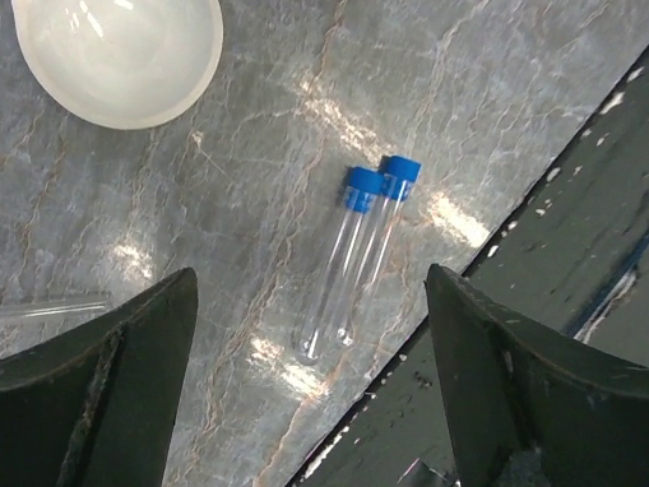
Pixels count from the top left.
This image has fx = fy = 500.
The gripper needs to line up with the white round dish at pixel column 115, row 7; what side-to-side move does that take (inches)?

left 2.6 in

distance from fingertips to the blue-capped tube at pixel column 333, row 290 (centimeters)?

6.4 cm

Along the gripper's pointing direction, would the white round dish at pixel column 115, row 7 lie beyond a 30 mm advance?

yes

